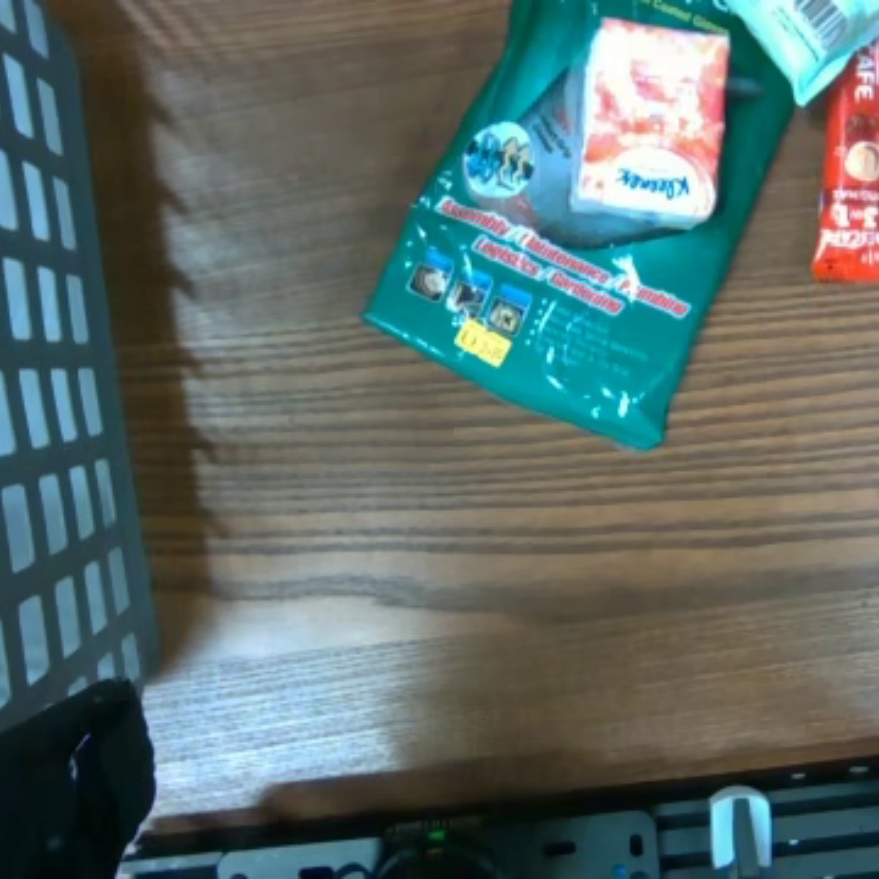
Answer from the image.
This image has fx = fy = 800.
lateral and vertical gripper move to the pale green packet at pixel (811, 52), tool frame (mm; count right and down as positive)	(110, -74)
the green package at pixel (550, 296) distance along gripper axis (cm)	25.5
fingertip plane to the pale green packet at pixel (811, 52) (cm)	27.8
